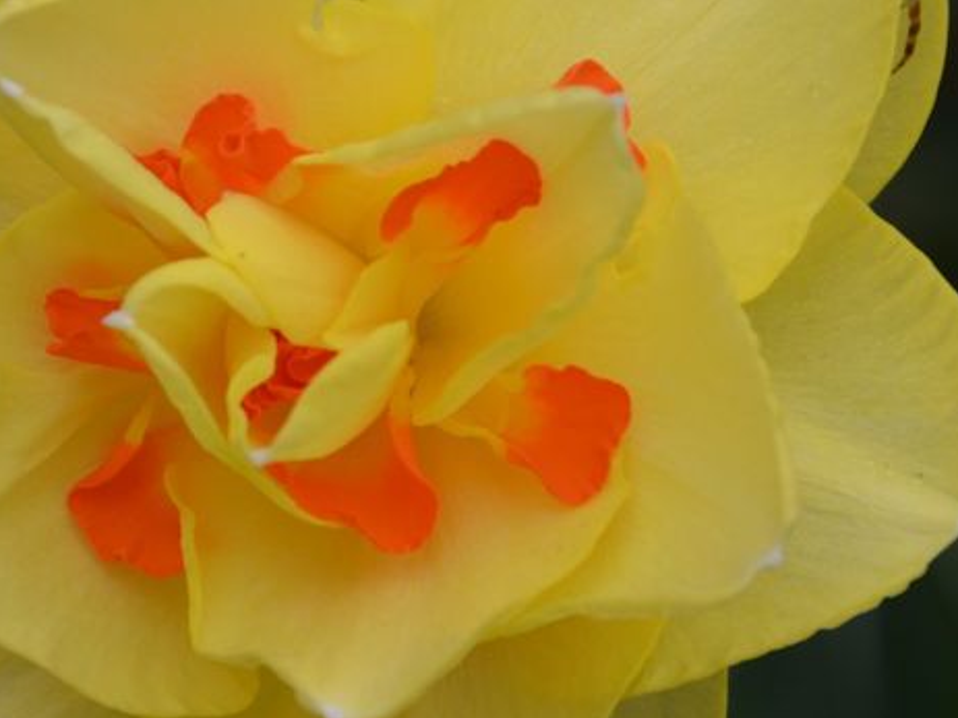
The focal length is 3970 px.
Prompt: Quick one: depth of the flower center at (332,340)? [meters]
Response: I'd say 0.263 meters.

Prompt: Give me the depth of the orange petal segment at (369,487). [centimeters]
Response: It's about 26.9 centimeters away.

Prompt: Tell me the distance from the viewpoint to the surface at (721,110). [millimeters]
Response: About 272 millimeters from the camera.

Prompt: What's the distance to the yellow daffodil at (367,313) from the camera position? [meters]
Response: 0.266 meters.

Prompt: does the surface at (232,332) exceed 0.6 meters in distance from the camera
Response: nope

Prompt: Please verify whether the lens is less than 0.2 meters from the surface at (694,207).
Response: nope

